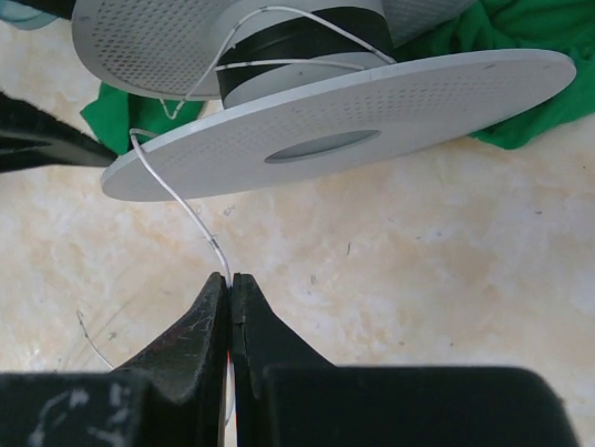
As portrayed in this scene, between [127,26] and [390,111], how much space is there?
10.6cm

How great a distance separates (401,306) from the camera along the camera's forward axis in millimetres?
308

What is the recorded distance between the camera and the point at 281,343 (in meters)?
0.090

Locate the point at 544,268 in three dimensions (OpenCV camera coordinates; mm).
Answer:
(138, 25, 284)

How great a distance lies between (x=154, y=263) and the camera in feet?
1.204

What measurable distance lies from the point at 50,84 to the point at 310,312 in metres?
0.308

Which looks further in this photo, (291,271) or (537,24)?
(291,271)

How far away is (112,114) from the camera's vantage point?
1.135ft

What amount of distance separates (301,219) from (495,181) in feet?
0.397

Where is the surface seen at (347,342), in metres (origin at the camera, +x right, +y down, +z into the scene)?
(0.031, 0.077, 0.318)

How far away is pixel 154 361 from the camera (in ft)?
0.255

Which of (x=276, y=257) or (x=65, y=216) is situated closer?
(x=276, y=257)

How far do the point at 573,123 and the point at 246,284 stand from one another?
238 millimetres

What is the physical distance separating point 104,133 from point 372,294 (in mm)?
230

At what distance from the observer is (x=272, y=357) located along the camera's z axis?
81mm

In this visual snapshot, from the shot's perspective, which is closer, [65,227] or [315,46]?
[315,46]

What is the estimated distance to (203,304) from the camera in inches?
4.36

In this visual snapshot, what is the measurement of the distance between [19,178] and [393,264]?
0.343m

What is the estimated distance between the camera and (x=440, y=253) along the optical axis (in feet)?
0.989

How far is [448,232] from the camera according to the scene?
0.300 meters

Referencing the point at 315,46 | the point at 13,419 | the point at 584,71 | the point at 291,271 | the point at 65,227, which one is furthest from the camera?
the point at 65,227

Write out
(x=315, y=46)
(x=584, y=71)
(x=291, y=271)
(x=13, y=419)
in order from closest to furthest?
(x=13, y=419)
(x=315, y=46)
(x=584, y=71)
(x=291, y=271)

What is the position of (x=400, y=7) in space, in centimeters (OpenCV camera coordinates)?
(4.8, -10.1, 22.8)
